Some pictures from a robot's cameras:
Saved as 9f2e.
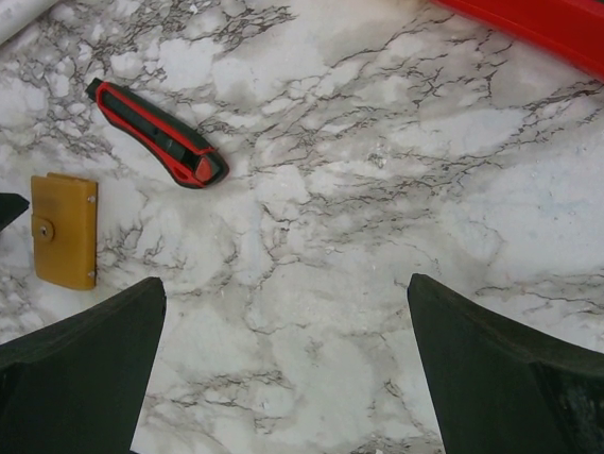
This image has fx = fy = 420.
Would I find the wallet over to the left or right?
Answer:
left
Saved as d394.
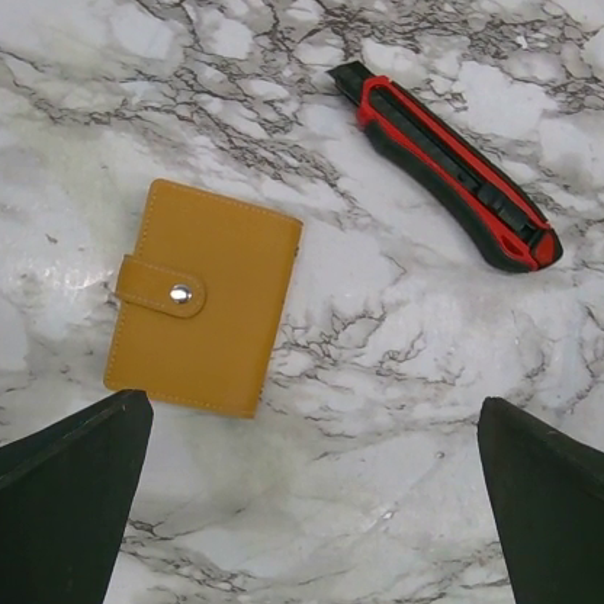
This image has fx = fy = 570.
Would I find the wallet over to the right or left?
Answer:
left
